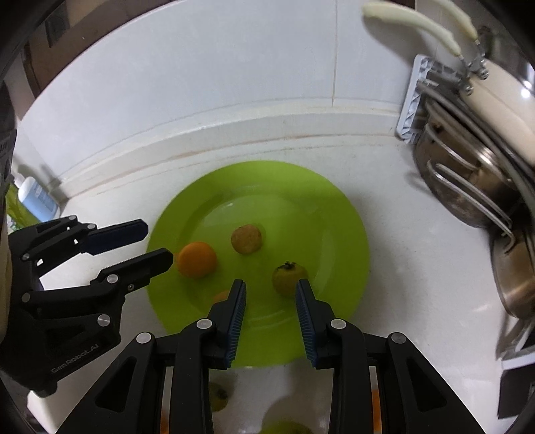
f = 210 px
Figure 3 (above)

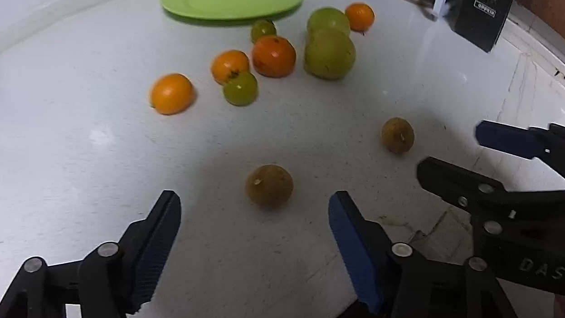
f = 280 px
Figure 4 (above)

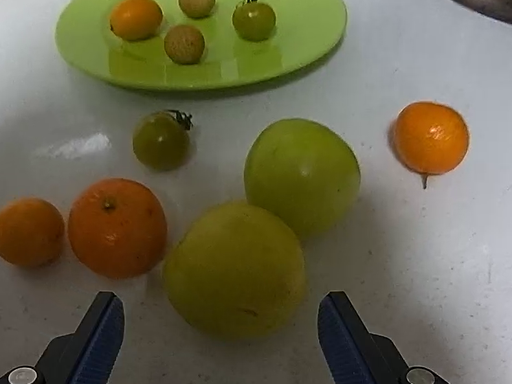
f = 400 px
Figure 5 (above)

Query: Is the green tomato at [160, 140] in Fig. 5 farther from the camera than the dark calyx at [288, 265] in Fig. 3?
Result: yes
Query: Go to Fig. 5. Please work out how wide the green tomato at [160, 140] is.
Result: roughly 0.029 m
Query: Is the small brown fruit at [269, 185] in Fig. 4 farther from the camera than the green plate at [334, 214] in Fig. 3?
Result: no
